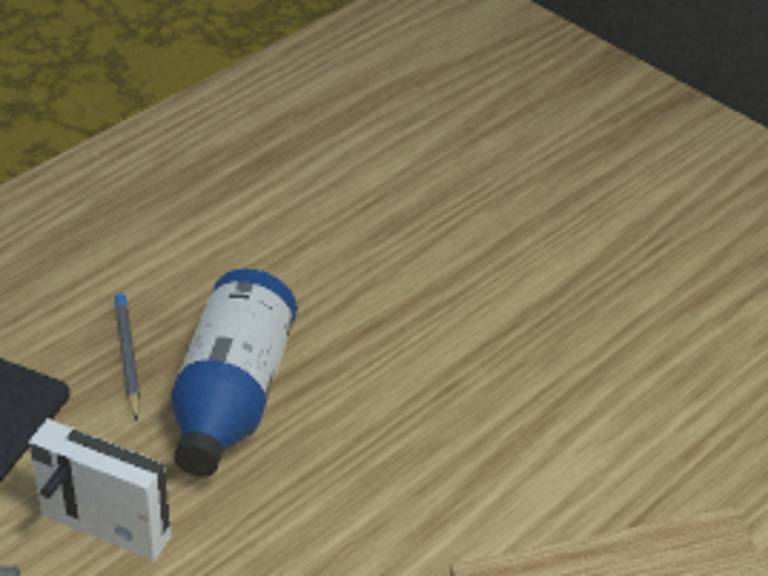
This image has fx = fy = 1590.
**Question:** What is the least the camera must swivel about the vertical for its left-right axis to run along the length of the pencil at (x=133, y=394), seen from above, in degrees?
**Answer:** 78

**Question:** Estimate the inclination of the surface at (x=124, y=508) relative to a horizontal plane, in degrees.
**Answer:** 90

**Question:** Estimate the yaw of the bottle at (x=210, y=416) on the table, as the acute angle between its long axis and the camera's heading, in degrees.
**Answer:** 9

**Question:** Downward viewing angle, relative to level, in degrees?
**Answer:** 42

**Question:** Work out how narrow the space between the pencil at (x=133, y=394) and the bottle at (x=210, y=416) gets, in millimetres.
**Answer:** 32

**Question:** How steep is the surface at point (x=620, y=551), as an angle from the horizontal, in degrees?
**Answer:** 0

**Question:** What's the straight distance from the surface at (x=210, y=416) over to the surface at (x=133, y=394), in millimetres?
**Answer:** 92

